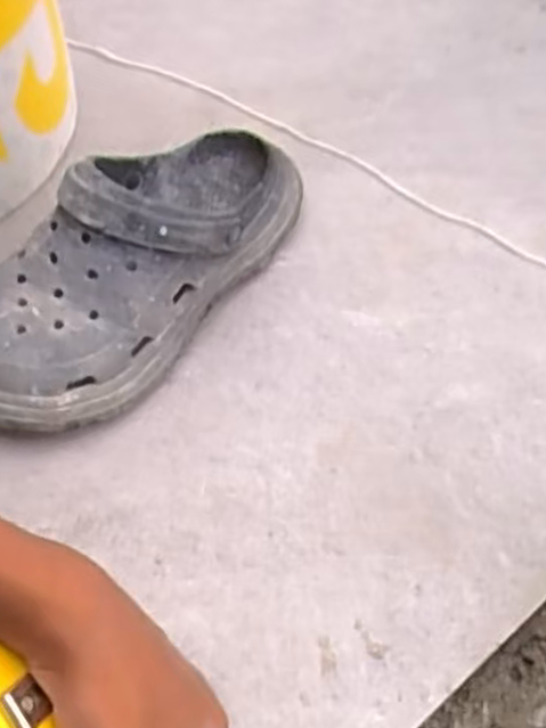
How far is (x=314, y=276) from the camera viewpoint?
0.51 metres

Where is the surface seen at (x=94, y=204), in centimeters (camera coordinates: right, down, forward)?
(-9.5, -8.5, 43.2)

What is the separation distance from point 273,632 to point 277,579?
0.088 ft

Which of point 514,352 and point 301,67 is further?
point 301,67

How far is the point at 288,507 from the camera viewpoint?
0.44m

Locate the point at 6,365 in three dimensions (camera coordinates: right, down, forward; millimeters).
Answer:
(-138, 0, 426)

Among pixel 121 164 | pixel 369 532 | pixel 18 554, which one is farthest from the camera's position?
pixel 121 164

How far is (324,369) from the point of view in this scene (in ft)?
1.58

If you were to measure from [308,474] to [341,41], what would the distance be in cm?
38.4

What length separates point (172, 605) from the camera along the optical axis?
413 millimetres

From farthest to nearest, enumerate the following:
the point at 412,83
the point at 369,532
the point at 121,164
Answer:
the point at 412,83 → the point at 121,164 → the point at 369,532

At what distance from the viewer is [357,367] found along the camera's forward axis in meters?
0.48

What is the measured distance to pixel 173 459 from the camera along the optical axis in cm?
45.5

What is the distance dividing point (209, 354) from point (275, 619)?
0.520ft

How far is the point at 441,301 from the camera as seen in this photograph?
19.88 inches

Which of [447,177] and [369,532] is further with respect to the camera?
[447,177]

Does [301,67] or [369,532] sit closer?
[369,532]

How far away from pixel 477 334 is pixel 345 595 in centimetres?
18.1

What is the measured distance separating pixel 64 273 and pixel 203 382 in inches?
3.90

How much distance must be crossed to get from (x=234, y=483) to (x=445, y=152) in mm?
288

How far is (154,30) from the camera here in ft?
2.05

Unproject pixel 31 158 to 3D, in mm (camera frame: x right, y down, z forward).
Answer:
(-156, -133, 527)

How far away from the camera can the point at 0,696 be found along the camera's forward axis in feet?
1.04
